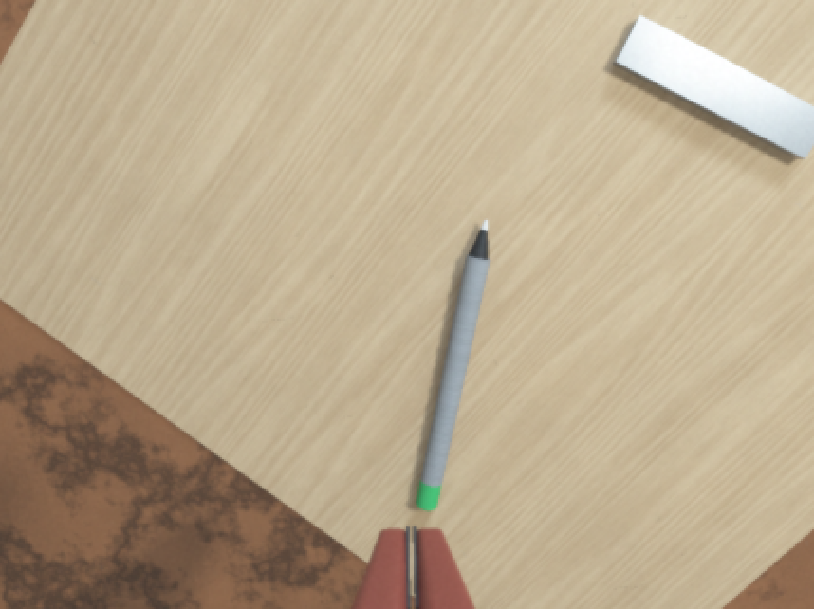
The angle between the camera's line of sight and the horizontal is 78°.
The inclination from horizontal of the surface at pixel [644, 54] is 0°.
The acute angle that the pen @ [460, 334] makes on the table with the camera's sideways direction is 80°.
